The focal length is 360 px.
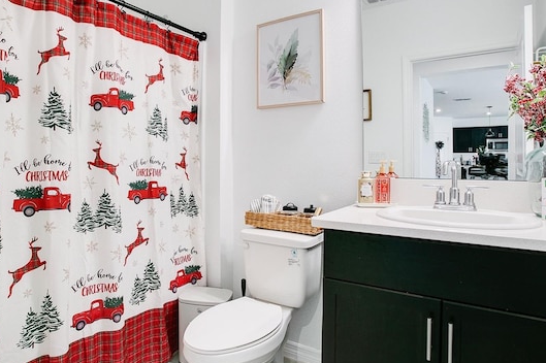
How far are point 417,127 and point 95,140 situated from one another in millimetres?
1594

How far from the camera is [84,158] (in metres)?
1.70

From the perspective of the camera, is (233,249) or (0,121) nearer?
(0,121)

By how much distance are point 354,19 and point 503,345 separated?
1614 millimetres

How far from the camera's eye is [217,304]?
203 centimetres

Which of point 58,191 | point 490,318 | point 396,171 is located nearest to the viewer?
point 490,318

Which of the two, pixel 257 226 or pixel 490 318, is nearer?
pixel 490 318

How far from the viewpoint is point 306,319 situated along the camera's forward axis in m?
2.15

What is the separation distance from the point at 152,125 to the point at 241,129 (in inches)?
23.4

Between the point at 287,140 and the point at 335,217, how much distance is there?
79cm

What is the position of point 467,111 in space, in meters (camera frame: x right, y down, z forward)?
(0.89, -0.32, 1.72)

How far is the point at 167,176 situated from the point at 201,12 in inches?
44.3

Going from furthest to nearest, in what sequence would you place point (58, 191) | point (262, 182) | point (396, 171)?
point (262, 182) → point (396, 171) → point (58, 191)

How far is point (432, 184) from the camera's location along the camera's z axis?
181 cm

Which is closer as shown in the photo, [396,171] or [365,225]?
[365,225]

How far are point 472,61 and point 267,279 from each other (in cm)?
142

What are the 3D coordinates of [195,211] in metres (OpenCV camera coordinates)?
(-0.50, 0.19, 2.32)

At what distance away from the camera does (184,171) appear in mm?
2242

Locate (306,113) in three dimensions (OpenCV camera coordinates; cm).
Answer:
(19, -40, 213)

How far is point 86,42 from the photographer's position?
1.65 meters

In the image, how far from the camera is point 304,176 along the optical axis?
2.15m

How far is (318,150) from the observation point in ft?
6.89

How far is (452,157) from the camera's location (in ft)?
5.88
